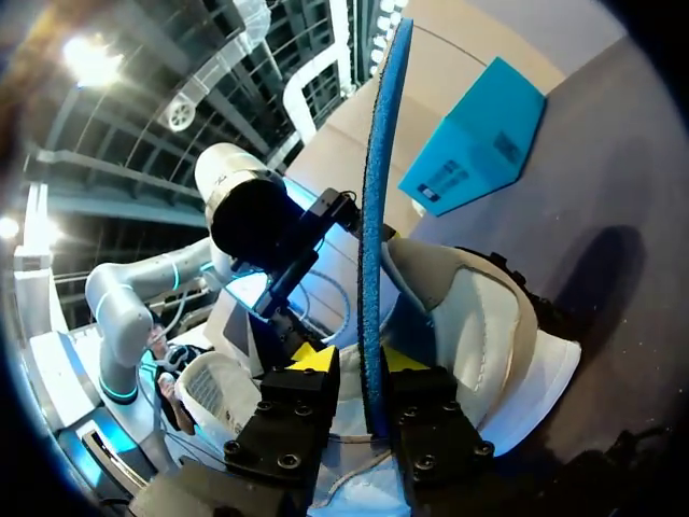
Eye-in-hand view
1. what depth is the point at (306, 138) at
~16.7 feet
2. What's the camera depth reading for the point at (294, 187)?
~6.1 feet
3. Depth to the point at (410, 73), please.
~5.1 feet
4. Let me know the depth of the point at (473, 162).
~1.0 feet
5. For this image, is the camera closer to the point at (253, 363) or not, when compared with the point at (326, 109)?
yep
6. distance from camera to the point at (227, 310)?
~7.5 feet
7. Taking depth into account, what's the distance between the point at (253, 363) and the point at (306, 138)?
~17.6 feet
